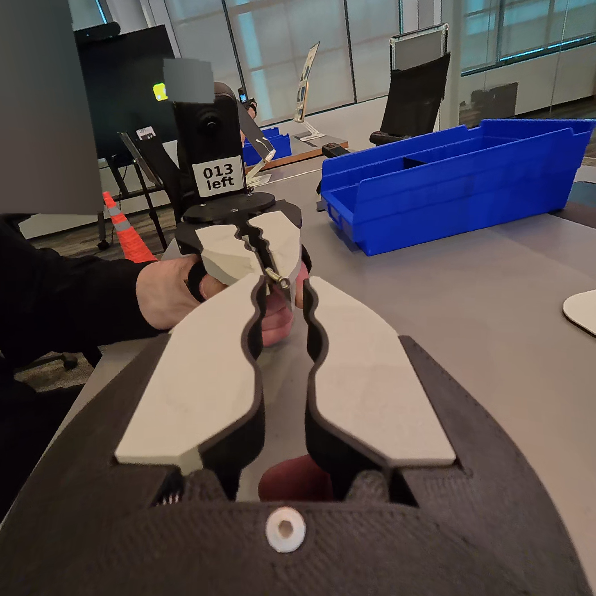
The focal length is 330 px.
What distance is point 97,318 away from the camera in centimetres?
36.5

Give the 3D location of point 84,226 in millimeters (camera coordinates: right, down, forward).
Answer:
(-3155, -1041, 4716)

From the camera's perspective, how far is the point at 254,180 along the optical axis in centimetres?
160.3

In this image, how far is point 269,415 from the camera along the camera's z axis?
0.244m

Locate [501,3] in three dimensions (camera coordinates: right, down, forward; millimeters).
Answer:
(2501, -3650, 4228)

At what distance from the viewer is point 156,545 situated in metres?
0.047

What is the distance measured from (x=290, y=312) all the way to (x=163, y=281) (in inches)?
6.18

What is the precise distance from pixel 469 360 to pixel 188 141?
266 millimetres

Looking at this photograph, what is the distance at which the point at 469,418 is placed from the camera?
0.243ft

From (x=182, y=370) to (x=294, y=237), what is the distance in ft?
0.428

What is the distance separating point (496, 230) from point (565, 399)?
27.9 cm

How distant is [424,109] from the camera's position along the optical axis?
1.160 m

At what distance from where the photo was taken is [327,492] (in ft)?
0.618

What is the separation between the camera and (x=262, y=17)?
416.0cm

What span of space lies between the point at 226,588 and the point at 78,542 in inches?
1.01

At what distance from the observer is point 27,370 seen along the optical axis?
1.845 m

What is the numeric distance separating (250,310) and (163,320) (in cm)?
29.1

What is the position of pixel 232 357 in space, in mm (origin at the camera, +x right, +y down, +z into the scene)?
(-18, 16, 86)
